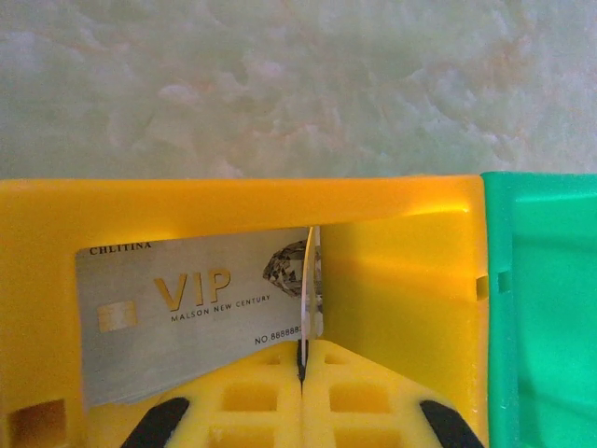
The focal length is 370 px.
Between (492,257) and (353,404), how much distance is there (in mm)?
78

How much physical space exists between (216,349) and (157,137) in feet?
0.267

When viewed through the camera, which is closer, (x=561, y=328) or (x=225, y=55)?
(x=225, y=55)

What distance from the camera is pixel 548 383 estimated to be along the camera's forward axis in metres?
0.206

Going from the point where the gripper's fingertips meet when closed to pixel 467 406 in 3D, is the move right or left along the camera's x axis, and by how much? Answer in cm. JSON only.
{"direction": "right", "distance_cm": 5.4}

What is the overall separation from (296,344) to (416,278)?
6.0cm

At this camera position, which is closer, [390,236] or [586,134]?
[390,236]

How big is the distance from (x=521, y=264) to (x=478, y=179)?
0.430 feet

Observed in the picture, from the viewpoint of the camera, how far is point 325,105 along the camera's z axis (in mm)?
177

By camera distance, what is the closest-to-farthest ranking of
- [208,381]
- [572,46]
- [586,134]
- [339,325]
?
[208,381]
[339,325]
[572,46]
[586,134]

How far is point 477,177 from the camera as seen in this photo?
0.112 meters

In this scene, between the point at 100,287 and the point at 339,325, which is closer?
the point at 100,287

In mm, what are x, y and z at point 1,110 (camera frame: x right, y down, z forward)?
(-91, -35, 111)

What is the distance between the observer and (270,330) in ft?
0.482

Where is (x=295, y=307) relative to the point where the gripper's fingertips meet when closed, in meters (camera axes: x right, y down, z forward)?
(-0.002, 0.005, 0.057)

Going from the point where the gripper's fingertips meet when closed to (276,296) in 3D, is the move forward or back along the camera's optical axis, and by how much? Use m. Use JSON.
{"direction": "forward", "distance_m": 0.052}

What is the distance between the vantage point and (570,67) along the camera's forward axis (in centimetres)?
31.8

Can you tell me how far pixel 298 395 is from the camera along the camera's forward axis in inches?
2.47

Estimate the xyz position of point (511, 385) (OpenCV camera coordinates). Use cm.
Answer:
(7.1, 5.4, 12.1)

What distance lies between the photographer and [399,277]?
13.5 centimetres

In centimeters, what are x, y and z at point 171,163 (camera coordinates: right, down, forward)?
(-4.8, -2.3, 13.9)

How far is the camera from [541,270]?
8.09 inches

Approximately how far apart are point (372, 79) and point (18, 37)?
5.93 inches

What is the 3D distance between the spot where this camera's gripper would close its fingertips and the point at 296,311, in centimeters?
5.8

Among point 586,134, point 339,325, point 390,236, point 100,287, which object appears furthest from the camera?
point 586,134

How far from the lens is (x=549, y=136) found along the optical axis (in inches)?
11.83
